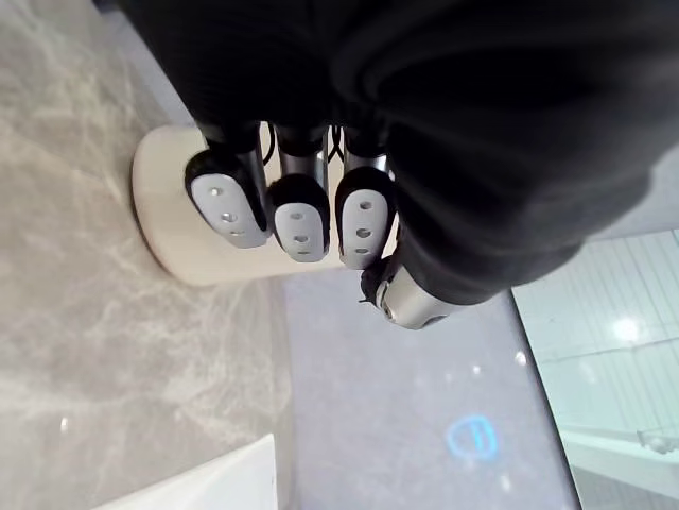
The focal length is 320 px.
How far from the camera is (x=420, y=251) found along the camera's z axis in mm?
75

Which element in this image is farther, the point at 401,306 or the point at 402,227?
the point at 401,306

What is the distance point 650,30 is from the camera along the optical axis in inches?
1.25

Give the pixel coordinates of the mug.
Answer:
(171, 227)

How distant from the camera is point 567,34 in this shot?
0.034 m

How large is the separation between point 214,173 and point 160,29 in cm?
4.1

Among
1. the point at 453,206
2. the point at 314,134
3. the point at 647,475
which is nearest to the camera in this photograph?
the point at 453,206

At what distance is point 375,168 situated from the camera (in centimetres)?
9.2

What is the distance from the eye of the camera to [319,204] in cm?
10.1

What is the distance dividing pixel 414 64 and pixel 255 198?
0.232ft

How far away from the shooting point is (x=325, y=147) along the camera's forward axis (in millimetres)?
105

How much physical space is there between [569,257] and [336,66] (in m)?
0.060

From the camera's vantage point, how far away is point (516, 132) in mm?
43

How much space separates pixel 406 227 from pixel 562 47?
4.1 centimetres

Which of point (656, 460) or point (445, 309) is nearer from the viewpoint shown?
point (445, 309)

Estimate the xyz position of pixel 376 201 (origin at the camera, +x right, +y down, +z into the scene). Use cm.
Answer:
(0.8, -1.9, 9.4)

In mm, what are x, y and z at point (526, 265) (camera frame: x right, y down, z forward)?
(36, 0, 65)

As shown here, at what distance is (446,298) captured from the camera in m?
0.091
